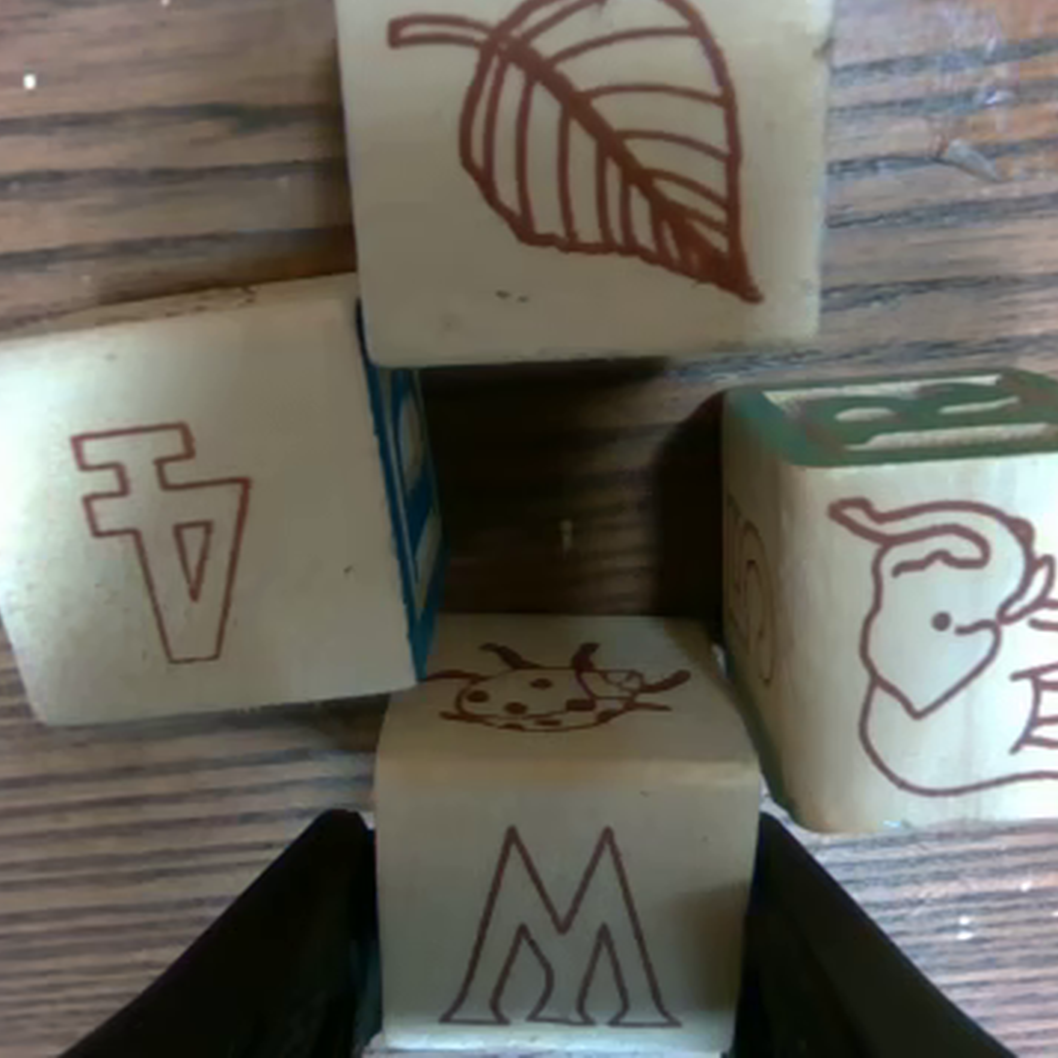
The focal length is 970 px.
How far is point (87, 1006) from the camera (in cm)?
12.1
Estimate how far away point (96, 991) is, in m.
0.120
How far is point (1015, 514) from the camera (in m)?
0.067
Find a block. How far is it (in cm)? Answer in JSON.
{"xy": [967, 508], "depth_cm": 6.7}
